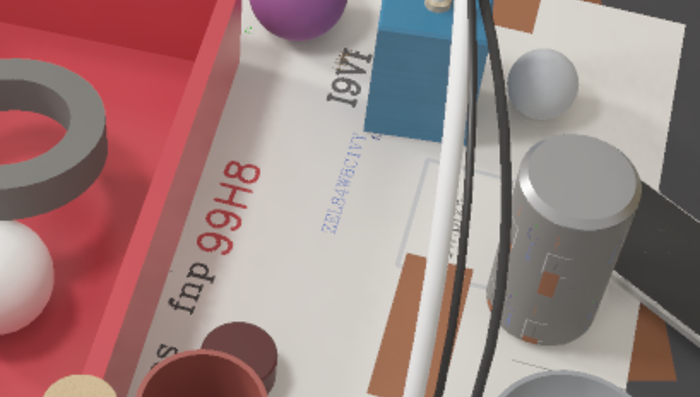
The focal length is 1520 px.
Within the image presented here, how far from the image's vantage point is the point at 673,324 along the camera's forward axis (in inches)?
35.65

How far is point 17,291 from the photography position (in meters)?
0.821

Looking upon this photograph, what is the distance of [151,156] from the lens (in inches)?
37.47

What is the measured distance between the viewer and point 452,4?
922 millimetres

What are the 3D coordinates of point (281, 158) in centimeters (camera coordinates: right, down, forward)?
(-4.4, -2.6, 96.4)

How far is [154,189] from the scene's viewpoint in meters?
0.845

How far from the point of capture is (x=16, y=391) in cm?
84.1

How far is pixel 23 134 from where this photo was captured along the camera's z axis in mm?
954

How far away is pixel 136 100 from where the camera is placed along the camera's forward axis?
97.9 centimetres

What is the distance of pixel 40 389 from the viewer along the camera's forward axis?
84.3 cm
